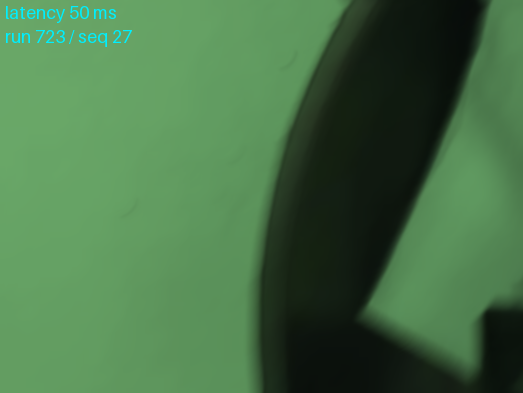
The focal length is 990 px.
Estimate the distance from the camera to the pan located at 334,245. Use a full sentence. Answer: The range from the camera to the pan located at 334,245 is 26.6 cm.
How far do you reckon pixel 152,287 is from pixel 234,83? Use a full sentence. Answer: A straight line from pixel 152,287 to pixel 234,83 would be 7.1 cm long.
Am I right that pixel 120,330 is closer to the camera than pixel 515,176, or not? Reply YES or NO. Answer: NO
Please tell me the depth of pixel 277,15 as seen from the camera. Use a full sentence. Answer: By my estimate, pixel 277,15 is 29.6 cm from the camera.
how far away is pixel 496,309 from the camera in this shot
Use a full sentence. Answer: The depth of pixel 496,309 is 15.5 cm.
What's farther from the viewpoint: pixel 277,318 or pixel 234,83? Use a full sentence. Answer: Ranking pixel 277,318 and pixel 234,83 by depth, the farther comes out as pixel 234,83.
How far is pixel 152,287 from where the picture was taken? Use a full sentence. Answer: The distance from the camera to pixel 152,287 is 32.3 cm.
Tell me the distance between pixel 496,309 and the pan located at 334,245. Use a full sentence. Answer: A straight line from pixel 496,309 to the pan located at 334,245 would be 11.2 cm long.
